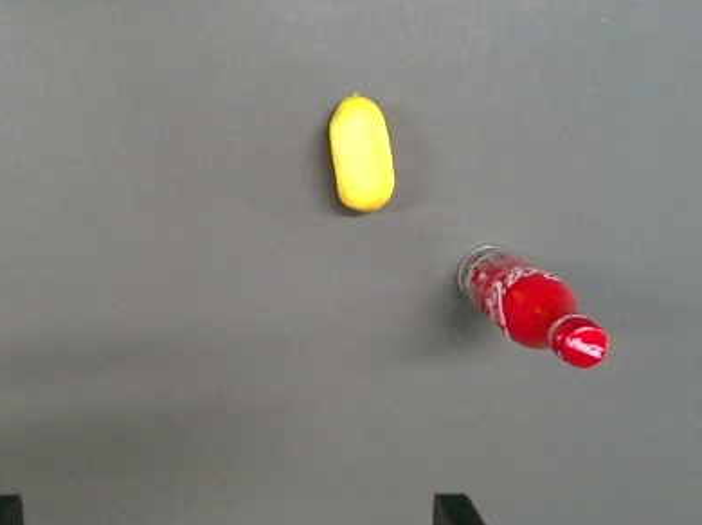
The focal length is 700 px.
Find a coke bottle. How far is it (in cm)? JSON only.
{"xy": [530, 304], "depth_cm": 43.6}
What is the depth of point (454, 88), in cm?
54.1
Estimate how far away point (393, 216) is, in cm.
56.1
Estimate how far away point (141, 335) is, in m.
0.579
